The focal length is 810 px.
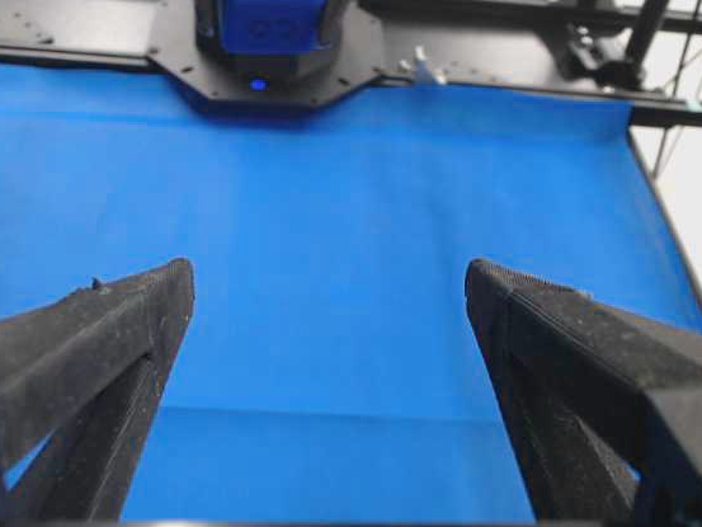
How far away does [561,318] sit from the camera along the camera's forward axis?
12.1 centimetres

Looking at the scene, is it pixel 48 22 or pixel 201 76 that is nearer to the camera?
pixel 201 76

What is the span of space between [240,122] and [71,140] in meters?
0.131

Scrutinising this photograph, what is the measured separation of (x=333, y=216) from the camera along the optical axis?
586 millimetres

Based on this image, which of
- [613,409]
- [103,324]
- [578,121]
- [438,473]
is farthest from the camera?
[578,121]

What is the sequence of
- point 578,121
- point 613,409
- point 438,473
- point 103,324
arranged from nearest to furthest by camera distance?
point 613,409, point 103,324, point 438,473, point 578,121

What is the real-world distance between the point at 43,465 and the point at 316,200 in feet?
1.554

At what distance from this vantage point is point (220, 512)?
42.5 centimetres

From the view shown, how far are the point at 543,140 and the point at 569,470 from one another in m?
0.587

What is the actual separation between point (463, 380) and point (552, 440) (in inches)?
14.84

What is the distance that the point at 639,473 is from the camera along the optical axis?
9.1 cm

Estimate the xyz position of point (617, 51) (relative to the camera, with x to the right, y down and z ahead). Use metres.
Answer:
(0.259, -0.206, 0.791)

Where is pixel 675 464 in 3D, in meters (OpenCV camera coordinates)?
(0.035, 0.022, 0.089)

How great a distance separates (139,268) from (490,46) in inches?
17.09

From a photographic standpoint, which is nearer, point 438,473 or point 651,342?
point 651,342

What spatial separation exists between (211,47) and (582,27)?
39.9 cm

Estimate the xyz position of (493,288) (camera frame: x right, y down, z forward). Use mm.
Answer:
(25, 5, 146)

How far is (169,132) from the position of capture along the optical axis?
624 mm

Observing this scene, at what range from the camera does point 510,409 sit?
140 millimetres

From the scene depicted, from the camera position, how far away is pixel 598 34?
82.6cm

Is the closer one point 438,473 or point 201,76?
point 438,473

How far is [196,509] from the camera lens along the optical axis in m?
0.423

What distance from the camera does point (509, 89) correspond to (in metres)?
0.701
